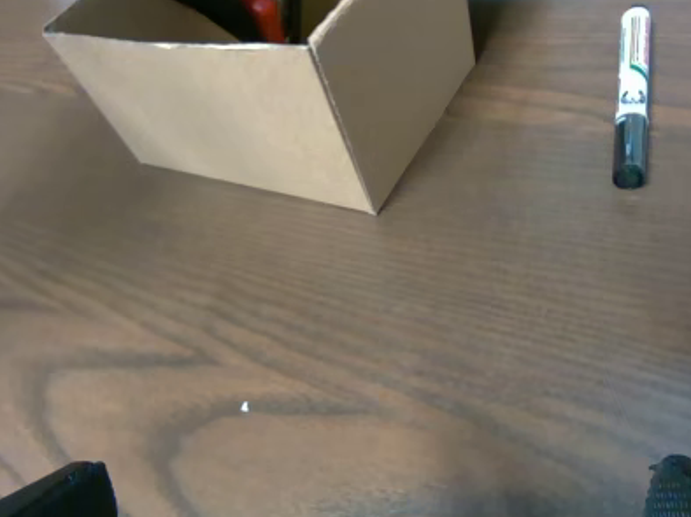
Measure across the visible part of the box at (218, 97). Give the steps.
Physical size ≈ 21.2 cm
Edges: (92, 97), (451, 97)
Size in the image = 451 - 92 = 359 px
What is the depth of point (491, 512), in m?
0.20
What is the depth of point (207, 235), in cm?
32.5
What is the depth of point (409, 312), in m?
0.26
